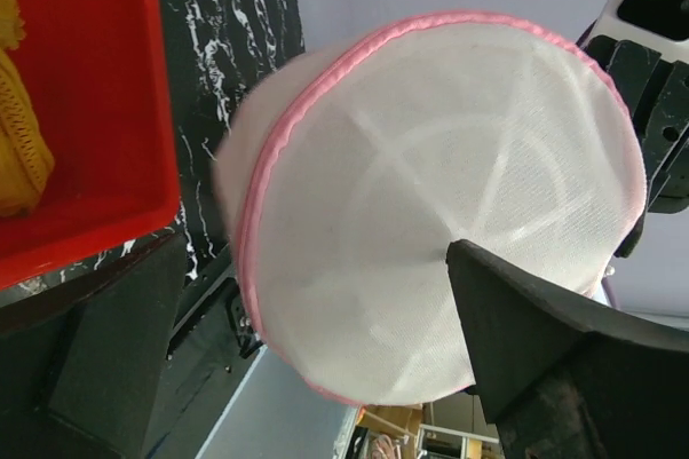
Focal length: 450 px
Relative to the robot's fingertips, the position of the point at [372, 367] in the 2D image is lower.
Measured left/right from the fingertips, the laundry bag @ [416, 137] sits 3.2 centimetres right.
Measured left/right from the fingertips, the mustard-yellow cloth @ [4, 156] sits 16.5 centimetres left.
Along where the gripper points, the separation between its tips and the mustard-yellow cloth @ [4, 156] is 7.8 centimetres.
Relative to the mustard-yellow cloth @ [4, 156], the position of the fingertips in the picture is lower.
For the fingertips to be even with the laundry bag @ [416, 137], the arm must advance 2.7 centimetres.
